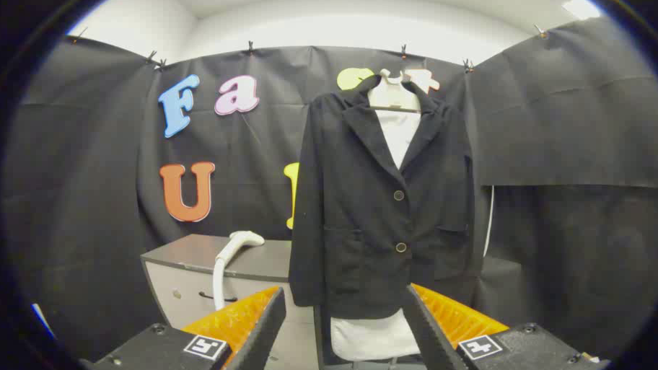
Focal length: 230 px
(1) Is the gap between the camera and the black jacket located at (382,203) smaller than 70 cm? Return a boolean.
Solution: True
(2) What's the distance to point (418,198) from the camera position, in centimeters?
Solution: 48.5 cm, roughly.
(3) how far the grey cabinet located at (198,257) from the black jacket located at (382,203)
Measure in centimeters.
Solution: Best guess: 52.4 cm.
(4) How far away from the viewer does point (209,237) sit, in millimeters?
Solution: It's 756 mm away.
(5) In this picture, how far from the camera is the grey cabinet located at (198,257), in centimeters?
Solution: Somewhere near 55.0 cm.
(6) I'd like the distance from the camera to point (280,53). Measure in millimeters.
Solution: Its depth is about 927 mm.
